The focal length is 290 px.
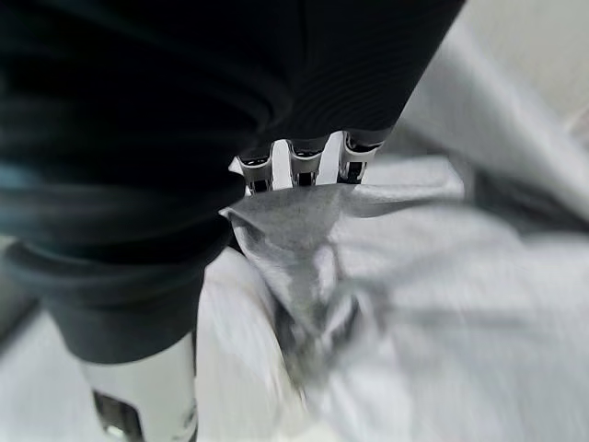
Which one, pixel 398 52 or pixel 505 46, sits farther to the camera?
pixel 505 46

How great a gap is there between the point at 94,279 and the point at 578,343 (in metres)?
0.147

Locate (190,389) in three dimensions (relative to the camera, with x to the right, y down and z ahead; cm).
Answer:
(-2.2, 3.7, 7.0)

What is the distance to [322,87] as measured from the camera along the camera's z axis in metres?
0.066

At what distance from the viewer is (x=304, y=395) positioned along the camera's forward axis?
4.68 inches

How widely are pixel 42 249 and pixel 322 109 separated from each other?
0.066 m

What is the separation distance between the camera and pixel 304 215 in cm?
12.6

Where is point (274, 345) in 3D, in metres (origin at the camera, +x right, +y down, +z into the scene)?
(-0.003, 0.050, 0.130)

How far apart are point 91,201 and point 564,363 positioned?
0.485 ft

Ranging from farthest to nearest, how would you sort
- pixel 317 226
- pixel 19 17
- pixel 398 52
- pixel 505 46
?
pixel 505 46, pixel 317 226, pixel 398 52, pixel 19 17

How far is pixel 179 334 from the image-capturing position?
62mm

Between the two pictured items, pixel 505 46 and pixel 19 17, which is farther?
pixel 505 46

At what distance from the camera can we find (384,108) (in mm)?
80

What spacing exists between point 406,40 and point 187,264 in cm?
6.2

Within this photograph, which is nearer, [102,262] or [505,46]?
[102,262]

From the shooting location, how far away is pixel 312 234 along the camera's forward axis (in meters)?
0.129

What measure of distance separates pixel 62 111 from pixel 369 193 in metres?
0.126

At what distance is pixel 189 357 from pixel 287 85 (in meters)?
0.064

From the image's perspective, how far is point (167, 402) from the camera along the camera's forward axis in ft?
0.214

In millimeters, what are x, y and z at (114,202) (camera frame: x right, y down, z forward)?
(-26, -5, 46)

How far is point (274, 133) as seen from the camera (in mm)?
82

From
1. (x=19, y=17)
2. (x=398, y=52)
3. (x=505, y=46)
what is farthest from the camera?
(x=505, y=46)

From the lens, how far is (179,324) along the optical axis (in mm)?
61
